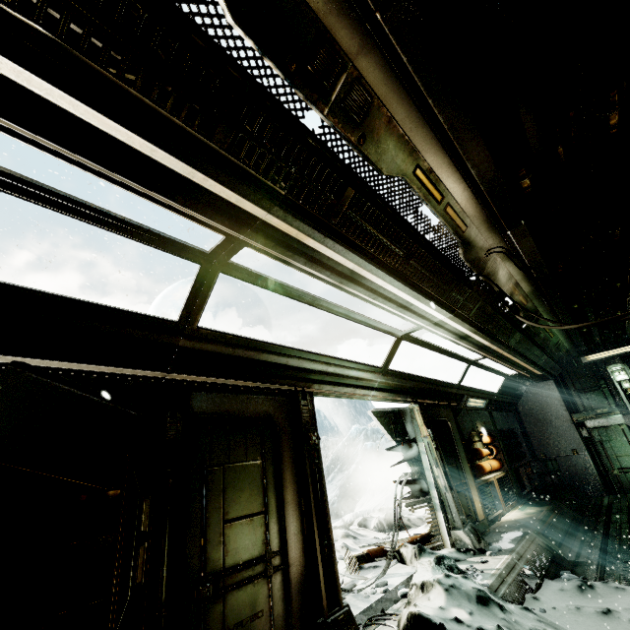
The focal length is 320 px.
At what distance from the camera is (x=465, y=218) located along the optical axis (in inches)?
150

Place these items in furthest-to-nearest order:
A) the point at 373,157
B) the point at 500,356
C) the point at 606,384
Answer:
the point at 606,384, the point at 500,356, the point at 373,157

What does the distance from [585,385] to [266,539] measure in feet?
44.5

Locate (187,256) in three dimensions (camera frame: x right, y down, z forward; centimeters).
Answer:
(-113, -52, 278)

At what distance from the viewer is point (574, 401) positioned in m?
11.8

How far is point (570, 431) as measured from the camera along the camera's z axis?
11703mm

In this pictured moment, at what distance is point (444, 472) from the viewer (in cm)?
621

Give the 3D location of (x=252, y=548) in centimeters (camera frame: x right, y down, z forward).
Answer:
(-62, 231, 311)

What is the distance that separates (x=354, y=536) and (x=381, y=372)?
17.5 feet

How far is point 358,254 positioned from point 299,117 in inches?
52.1

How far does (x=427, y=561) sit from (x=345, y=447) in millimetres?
19333

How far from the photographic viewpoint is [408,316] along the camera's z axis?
4742 mm

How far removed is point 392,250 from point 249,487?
295 centimetres

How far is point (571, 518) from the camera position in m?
8.16

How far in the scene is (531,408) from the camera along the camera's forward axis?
12672 millimetres

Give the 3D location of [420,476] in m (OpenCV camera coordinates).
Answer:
(2.28, 3.50, 6.80)

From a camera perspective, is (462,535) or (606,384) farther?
(606,384)

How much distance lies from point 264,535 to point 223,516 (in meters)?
0.54

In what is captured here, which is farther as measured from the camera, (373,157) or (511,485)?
(511,485)

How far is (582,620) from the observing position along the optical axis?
3.93 meters

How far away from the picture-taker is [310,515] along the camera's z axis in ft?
11.6

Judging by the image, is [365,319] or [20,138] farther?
[365,319]

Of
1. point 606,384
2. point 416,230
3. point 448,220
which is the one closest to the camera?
point 416,230
